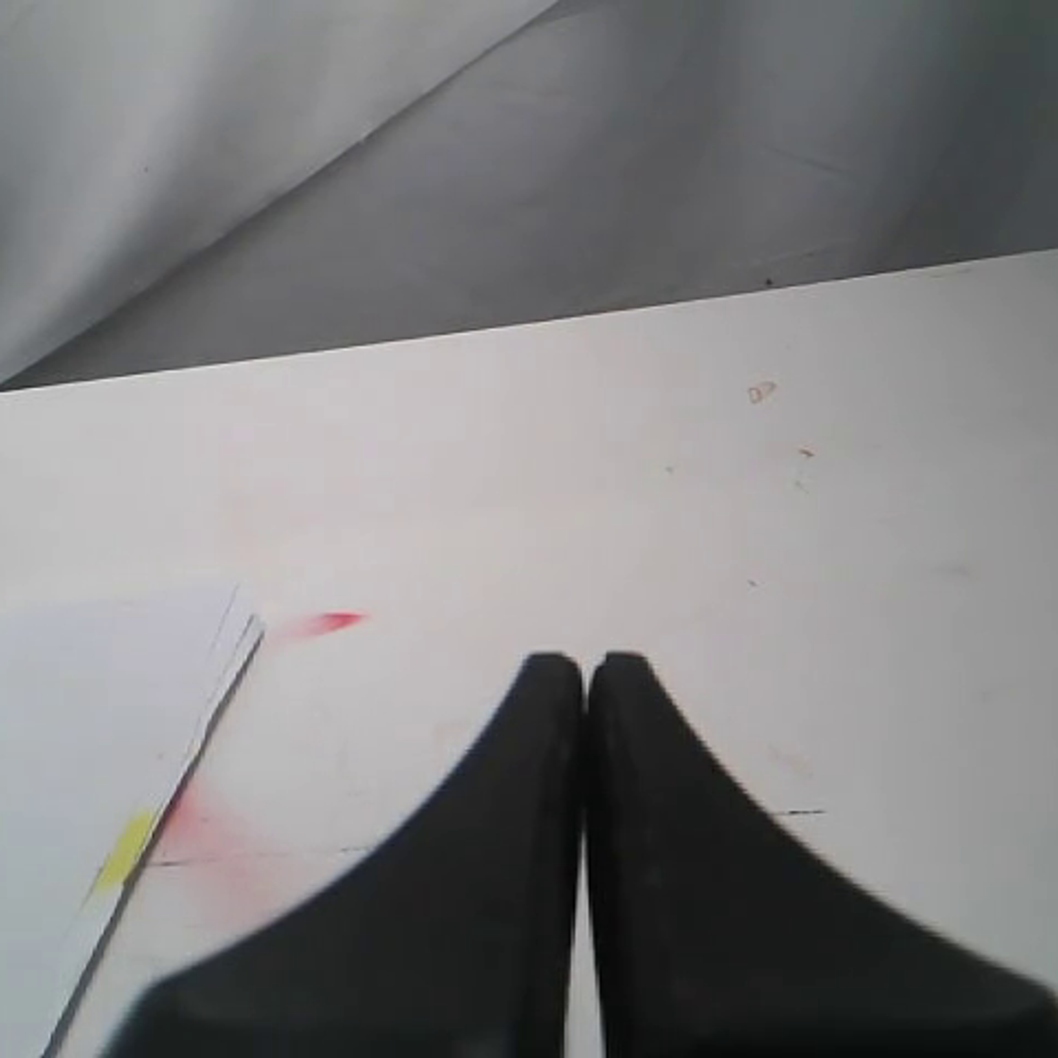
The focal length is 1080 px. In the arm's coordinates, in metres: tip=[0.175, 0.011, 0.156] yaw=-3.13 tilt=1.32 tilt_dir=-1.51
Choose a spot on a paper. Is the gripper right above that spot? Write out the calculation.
Paper: pixel (18, 748)
Going straight down, the gripper lands: below the image
Error right in the image ≈ -0.241 m
Error up in the image ≈ 0.205 m
Image right, in the arm's axes = (cos(yaw), sin(yaw)) = (cos(-3.13), sin(-3.13)) = (-1.000, -0.012)
Image up, in the arm's axes = (-sin(yaw), cos(yaw)) = (0.012, -1.000)
Move = error right × image right + error up × image up = -0.241 × (-1.000, -0.012) + 0.205 × (0.012, -1.000) = (0.243, -0.202) m
Target = tip + move = (0.175, 0.011) + (0.243, -0.202) = (0.418, -0.191) m
Length of the move = √(0.243² + (-0.202)²) = 0.316 m
Lined up (within 0.02 m)? 0.316 ≥ 0.02, so no
